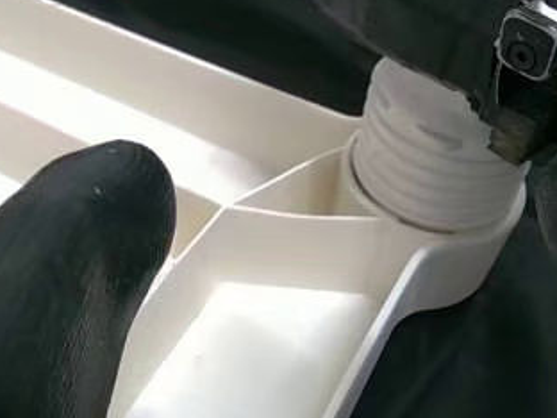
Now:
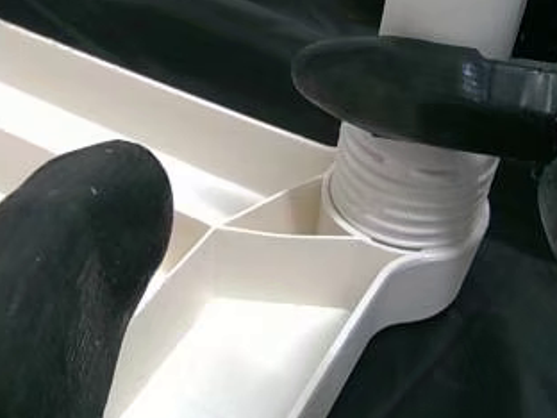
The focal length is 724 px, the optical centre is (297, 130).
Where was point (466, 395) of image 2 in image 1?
[497, 385]
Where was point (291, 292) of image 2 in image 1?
[310, 276]
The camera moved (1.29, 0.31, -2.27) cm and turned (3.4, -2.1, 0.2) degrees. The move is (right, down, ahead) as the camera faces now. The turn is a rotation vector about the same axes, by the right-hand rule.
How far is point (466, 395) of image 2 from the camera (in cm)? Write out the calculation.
Match in image 1: (497, 385)
Lens distortion: small
With the camera's turn undone = (497, 385) rotated by (-3.4, 2.1, -0.2) degrees = (532, 437)
Disparity in x = 532 - 466 = 66 px
Pixels from centre = 532 - 297 = 235 px
Depth = (focal length * move right - pixels from centre * move ahead) / disparity = (724 * 1.29 - 235 * (-2.27)) / 66 = (933.96 - (-533.45)) / 66 = 1467.41 / 66 = 22.2 cm
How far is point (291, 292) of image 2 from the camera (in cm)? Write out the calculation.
Match in image 1: (310, 276)
Lens distortion: small
With the camera's turn undone = (310, 276) rotated by (-3.4, 2.1, -0.2) degrees = (338, 321)
Disparity in x = 338 - 291 = 47 px
Pixels from centre = 338 - 297 = 41 px
Depth = (focal length * move right - pixels from centre * move ahead) / disparity = (724 * 1.29 - 41 * (-2.27)) / 47 = (933.96 - (-93.07)) / 47 = 1027.03 / 47 = 21.9 cm
